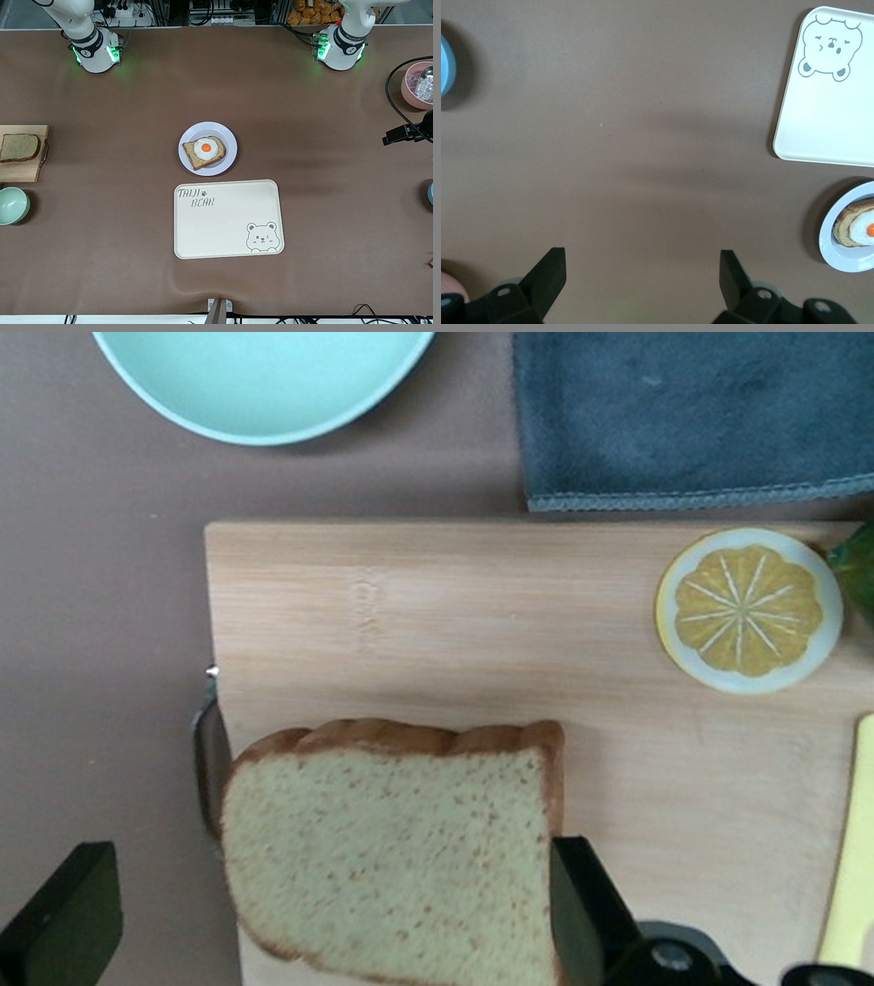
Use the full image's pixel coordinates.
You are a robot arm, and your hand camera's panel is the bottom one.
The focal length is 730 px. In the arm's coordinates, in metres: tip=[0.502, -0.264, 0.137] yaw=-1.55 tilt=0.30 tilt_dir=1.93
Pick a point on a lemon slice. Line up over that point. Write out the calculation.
Lemon slice: at (746, 609)
Spot straight below the gripper: (446, 666)
Gap right in the image ~ 0.105 m
Gap up in the image ~ 0.029 m
Image right, in the arm's axes = (cos(yaw), sin(yaw)) = (cos(-1.55), sin(-1.55)) = (0.021, -1.000)
Image up, in the arm's axes = (-sin(yaw), cos(yaw)) = (1.000, 0.021)
Move = gap right * image right + gap up * image up = 0.105 * (0.021, -1.000) + 0.029 * (1.000, 0.021) = (0.031, -0.104) m
New position = tip + move = (0.502, -0.264) + (0.031, -0.104) = (0.533, -0.368) m
Length of the move = sqrt(0.031**2 + (-0.104)**2) = 0.109 m
Lined up to begin with (within 0.02 m)? 0.109 >= 0.02, so no
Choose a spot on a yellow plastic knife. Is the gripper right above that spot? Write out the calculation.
Yellow plastic knife: at (869, 834)
Spot straight below the gripper: (446, 666)
Gap right in the image ~ 0.151 m
Gap up in the image ~ -0.050 m
Image right, in the arm's axes = (cos(yaw), sin(yaw)) = (cos(-1.55), sin(-1.55)) = (0.021, -1.000)
Image up, in the arm's axes = (-sin(yaw), cos(yaw)) = (1.000, 0.021)
Move = gap right * image right + gap up * image up = 0.151 * (0.021, -1.000) + (-0.050) * (1.000, 0.021) = (-0.047, -0.152) m
New position = tip + move = (0.502, -0.264) + (-0.047, -0.152) = (0.455, -0.416) m
Length of the move = sqrt((-0.047)**2 + (-0.152)**2) = 0.159 m
Lined up (within 0.02 m)? 0.159 >= 0.02, so no
